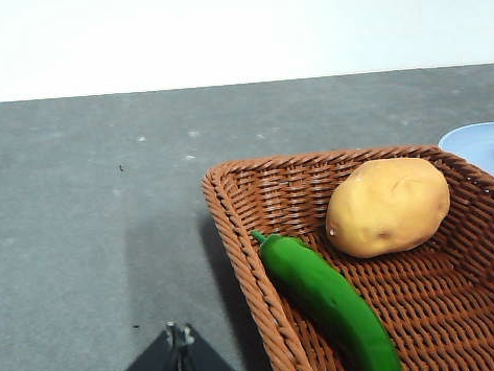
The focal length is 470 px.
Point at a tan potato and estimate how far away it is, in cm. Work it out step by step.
Location: (391, 204)
Edges: (327, 214), (449, 198)
Apparent size = √((449 - 327)² + (214 - 198)²) = 123 px
Actual size ≈ 8.2 cm
Depth = focal length × actual size / apparent size = 470 × 8.2 / 123 = 31.3 cm
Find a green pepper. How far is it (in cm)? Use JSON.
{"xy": [325, 296], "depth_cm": 26.4}
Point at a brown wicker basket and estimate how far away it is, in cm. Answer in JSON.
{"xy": [437, 295], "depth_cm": 30.1}
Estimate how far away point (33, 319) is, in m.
0.31
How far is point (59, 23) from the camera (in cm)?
68.2
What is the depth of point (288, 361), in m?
0.20
